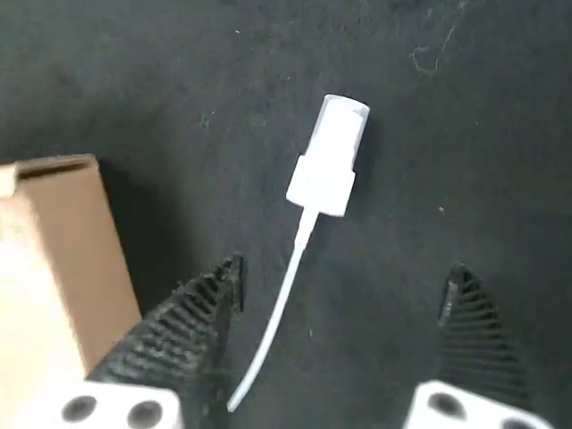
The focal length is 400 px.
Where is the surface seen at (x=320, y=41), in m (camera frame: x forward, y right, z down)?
(0.153, 0.015, -0.063)

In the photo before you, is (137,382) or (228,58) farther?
(228,58)

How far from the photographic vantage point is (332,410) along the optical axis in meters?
0.190

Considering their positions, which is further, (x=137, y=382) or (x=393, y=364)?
(x=393, y=364)

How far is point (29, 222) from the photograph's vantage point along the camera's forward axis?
136mm

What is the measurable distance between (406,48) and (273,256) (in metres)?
0.097

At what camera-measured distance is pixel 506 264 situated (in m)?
0.167

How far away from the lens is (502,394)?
0.079 m

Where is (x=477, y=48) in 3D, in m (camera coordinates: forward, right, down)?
(0.150, 0.073, -0.059)

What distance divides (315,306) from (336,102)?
8.7 centimetres

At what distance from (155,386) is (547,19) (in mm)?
173

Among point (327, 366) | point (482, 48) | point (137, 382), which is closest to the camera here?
point (137, 382)

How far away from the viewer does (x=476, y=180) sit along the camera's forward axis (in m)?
0.161

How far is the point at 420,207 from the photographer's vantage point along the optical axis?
0.540 ft

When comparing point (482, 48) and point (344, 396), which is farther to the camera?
point (344, 396)

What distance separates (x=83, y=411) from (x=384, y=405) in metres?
0.149

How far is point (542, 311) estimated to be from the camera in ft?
0.560

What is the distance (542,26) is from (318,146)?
0.091 meters

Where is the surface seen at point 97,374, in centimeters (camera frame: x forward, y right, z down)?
(8.6, -3.8, 3.5)

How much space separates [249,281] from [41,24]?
0.134 meters

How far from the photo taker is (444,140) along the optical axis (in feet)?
0.518

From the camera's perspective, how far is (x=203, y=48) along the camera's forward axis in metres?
0.157

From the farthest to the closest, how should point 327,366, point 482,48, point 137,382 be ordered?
1. point 327,366
2. point 482,48
3. point 137,382
